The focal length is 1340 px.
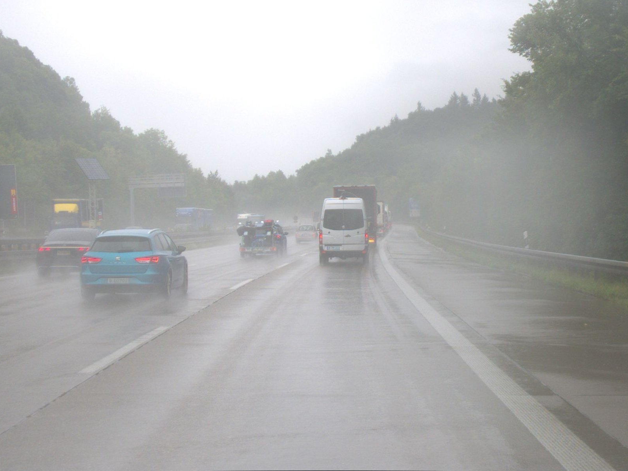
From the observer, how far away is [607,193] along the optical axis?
23103 mm

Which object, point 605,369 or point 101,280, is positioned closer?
point 605,369

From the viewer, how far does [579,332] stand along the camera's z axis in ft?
75.9

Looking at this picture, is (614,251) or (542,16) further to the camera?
(542,16)

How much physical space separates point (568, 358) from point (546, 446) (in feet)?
46.9

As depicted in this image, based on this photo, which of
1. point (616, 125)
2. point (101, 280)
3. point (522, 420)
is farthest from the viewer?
point (101, 280)

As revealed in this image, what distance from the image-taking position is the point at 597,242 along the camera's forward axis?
2315cm

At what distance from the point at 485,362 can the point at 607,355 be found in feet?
29.8

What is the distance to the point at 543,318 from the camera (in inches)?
917

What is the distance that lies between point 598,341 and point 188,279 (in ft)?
24.5

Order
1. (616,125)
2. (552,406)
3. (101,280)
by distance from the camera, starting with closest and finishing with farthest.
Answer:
(552,406), (616,125), (101,280)

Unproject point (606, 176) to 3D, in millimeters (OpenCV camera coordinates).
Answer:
(5026, -1012, 23096)

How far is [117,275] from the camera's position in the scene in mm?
24643

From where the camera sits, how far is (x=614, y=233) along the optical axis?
75.9 ft

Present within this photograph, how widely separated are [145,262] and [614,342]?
28.0 ft

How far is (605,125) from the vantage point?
23.1 metres

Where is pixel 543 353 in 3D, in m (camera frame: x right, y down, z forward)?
(3.97, 2.04, 23.28)

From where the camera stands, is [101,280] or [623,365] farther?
[101,280]

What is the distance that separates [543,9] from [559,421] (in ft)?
137

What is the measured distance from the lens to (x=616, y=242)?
909 inches

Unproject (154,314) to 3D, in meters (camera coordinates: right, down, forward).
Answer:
(-2.94, 1.46, 24.83)

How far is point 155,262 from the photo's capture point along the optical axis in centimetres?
2498

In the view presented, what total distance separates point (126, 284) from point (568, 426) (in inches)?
610
